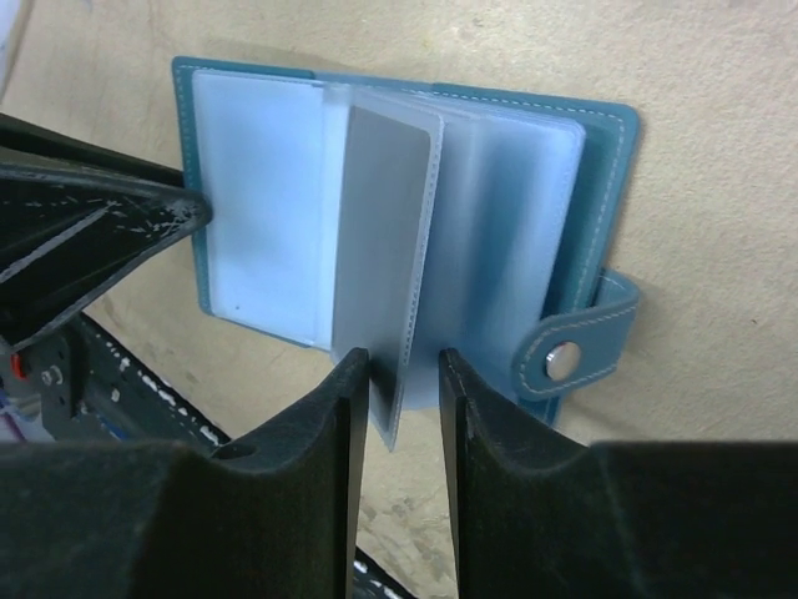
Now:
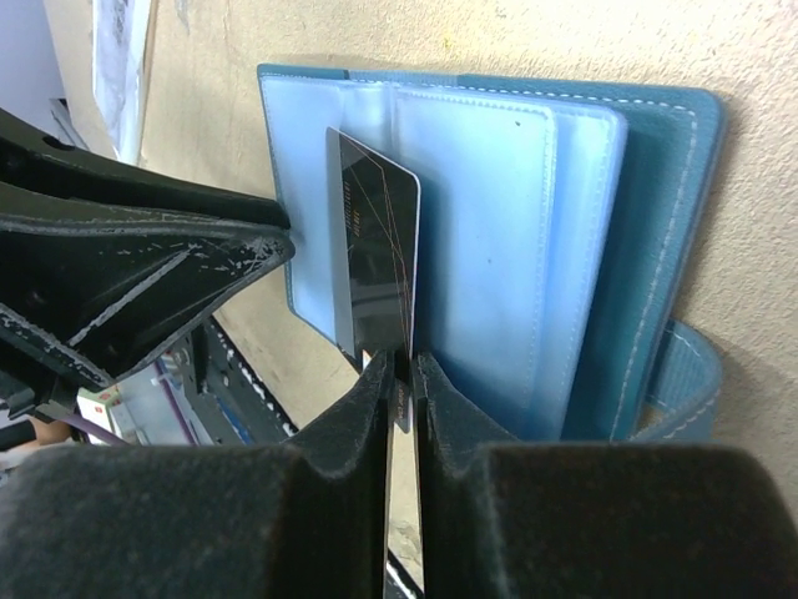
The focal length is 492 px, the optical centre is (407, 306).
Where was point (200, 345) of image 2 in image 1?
[79, 358]
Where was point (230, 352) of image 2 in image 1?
[124, 361]
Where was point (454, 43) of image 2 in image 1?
[433, 43]
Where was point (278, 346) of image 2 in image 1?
[198, 343]
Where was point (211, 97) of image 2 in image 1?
[121, 82]
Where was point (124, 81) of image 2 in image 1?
out of view
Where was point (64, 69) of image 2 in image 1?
out of view
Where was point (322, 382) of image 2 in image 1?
[258, 371]
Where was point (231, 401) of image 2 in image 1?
[121, 417]
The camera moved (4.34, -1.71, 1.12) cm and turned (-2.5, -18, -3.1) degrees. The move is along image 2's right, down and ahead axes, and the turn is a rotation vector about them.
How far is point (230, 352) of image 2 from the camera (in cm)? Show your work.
Match in image 1: (124, 361)
Lens distortion: small
Without the rotation = (124, 361) rotated by (2.5, 18, 3.1) degrees = (302, 324)
Disparity in x = 302 − 230 = 72 px
Pixels from centre = 302 − 407 = -105 px
Depth = (focal length × move right − pixels from centre × move ahead) ÷ disparity = (492 × 4.34 − (-105) × 1.12) ÷ 72 = (2135.28 − (-117.6)) ÷ 72 = 2252.88 ÷ 72 = 31.3 cm
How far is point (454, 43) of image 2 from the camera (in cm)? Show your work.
Match in image 1: (433, 43)
Lens distortion: small
Without the rotation = (433, 43) rotated by (2.5, 18, 3.1) degrees = (616, 0)
Disparity in x = 616 − 454 = 162 px
Pixels from centre = 616 − 407 = 209 px
Depth = (focal length × move right − pixels from centre × move ahead) ÷ disparity = (492 × 4.34 − 209 × 1.12) ÷ 162 = (2135.28 − 234.08) ÷ 162 = 1901.2 ÷ 162 = 11.7 cm
